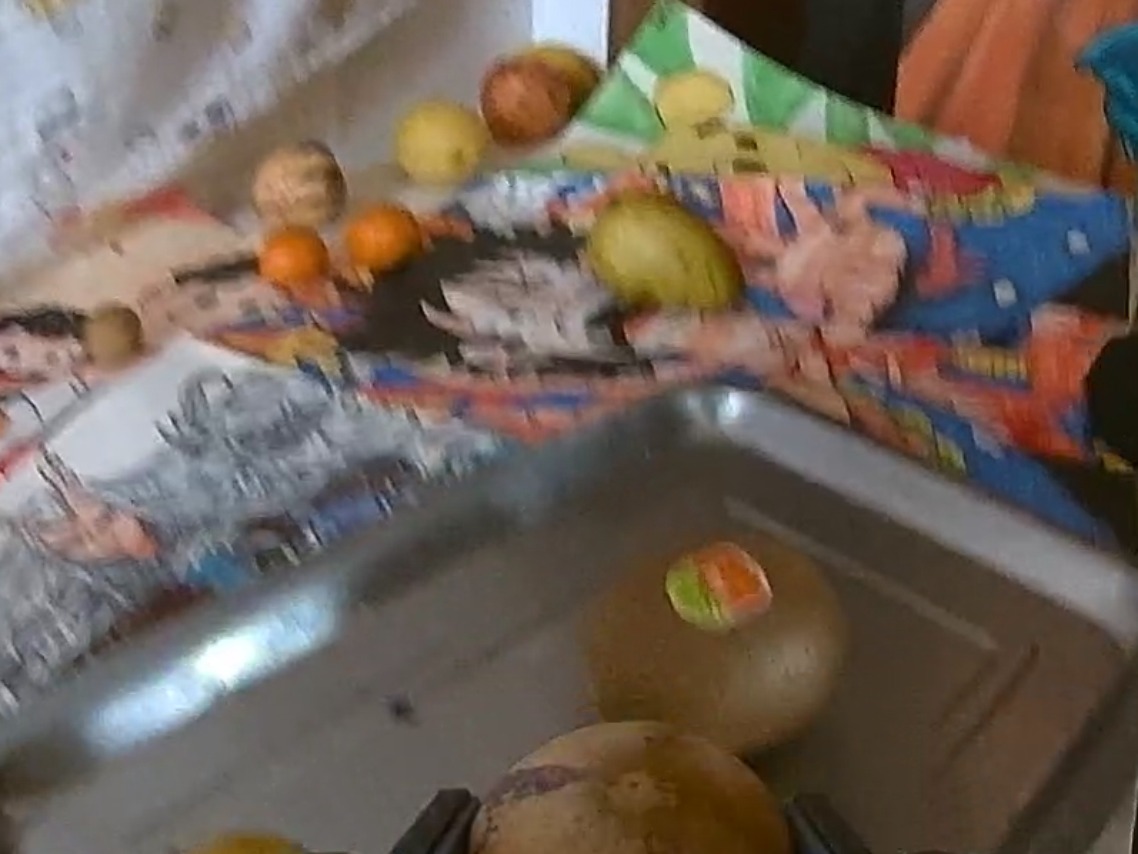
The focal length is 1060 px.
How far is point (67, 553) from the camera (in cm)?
30.7
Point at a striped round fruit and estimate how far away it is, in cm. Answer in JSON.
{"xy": [300, 182], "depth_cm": 52.6}
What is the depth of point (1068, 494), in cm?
35.5
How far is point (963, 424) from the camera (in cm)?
39.4
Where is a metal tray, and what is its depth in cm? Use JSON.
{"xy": [991, 499], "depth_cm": 32.5}
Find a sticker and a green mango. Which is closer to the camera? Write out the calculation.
Sticker: at (720, 583), depth ~ 23.4 cm
Green mango: at (663, 254), depth ~ 44.8 cm
Depths: 23.4 < 44.8
Closer to the camera: sticker
